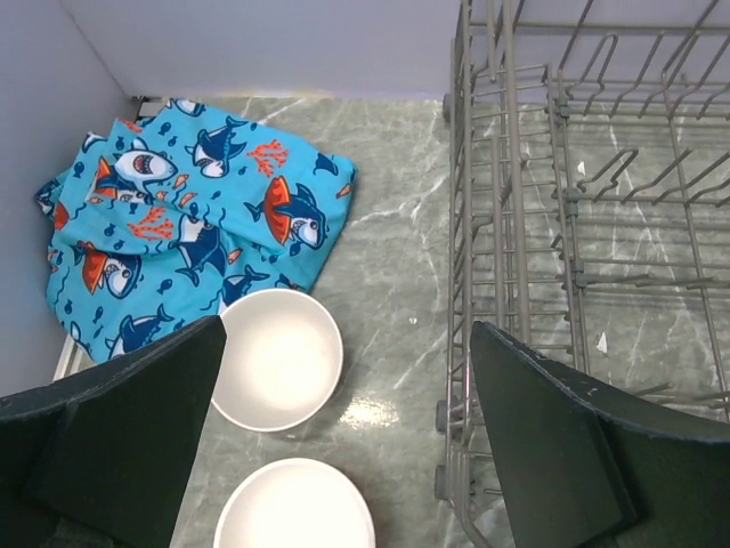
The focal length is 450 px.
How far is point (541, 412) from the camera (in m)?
0.093
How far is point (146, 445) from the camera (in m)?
0.098
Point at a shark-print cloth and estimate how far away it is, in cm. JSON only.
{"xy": [201, 206], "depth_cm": 42.7}
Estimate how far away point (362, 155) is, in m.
0.507
